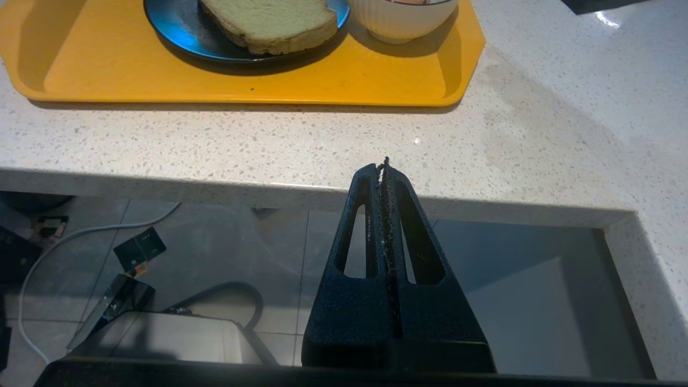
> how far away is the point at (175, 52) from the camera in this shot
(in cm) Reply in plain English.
32.8 centimeters from the camera.
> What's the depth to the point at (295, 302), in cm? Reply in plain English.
The point at (295, 302) sits about 105.4 centimeters away.
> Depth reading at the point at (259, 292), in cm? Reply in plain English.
I'd say 106.1 centimeters.
